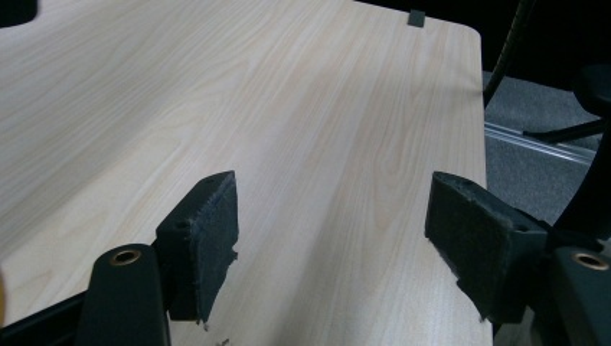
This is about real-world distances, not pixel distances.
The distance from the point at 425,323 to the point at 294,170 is 13 centimetres.
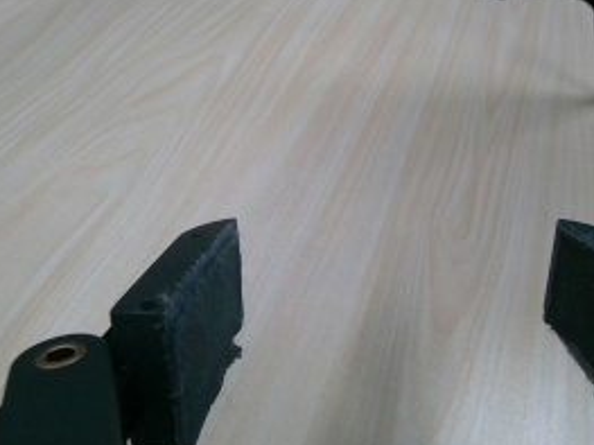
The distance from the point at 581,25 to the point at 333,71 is 21 centimetres.
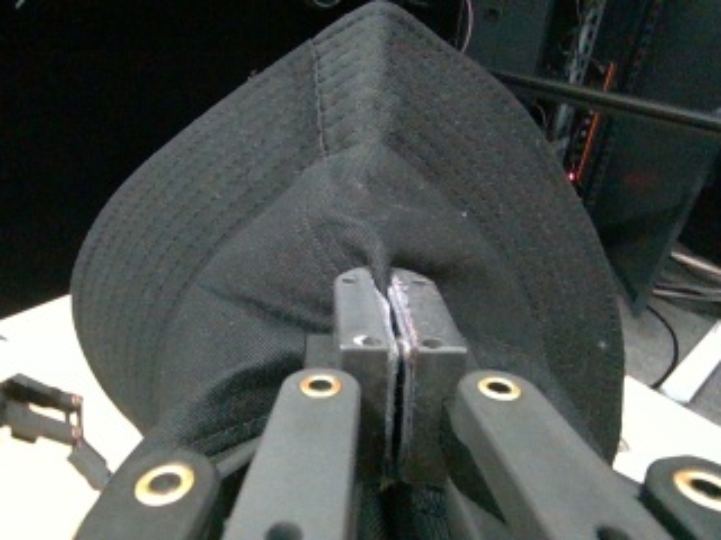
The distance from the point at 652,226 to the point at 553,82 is 58 centimetres.
